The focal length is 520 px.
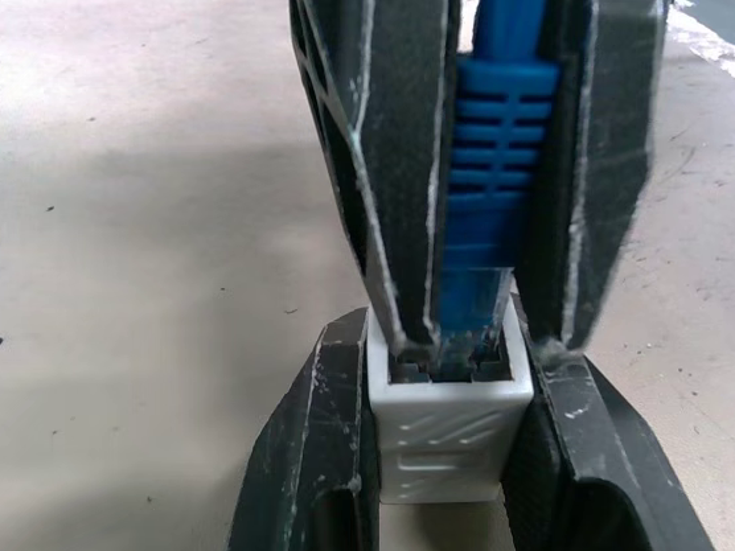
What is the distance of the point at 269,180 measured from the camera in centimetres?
14.4

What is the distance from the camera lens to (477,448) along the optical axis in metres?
0.07

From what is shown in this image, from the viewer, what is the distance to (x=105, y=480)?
0.284 ft

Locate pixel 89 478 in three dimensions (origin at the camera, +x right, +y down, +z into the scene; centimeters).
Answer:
(-4.7, 3.4, 8.7)

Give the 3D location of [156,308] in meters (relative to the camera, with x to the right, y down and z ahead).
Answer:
(-0.045, 0.007, 0.111)

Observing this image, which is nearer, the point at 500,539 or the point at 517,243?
the point at 517,243

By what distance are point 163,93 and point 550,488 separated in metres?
0.17

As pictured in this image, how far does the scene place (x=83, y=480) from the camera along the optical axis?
3.41 inches

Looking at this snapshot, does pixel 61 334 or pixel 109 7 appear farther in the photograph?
pixel 109 7

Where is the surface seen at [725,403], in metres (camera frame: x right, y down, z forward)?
(0.069, 0.025, 0.098)

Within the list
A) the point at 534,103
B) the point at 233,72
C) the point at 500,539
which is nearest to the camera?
the point at 534,103

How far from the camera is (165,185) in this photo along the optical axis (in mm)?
142

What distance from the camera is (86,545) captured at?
0.261 ft

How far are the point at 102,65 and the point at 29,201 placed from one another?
80mm

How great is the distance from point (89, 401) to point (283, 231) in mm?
56

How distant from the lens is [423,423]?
7.0 centimetres

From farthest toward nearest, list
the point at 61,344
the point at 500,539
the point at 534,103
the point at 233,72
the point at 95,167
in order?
1. the point at 233,72
2. the point at 95,167
3. the point at 61,344
4. the point at 500,539
5. the point at 534,103

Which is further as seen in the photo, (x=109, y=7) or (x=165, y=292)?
(x=109, y=7)

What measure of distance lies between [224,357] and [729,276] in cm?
11.8

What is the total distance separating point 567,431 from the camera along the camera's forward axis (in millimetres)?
61

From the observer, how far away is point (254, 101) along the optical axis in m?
0.18

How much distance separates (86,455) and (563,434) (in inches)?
3.08

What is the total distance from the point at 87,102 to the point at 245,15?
84mm
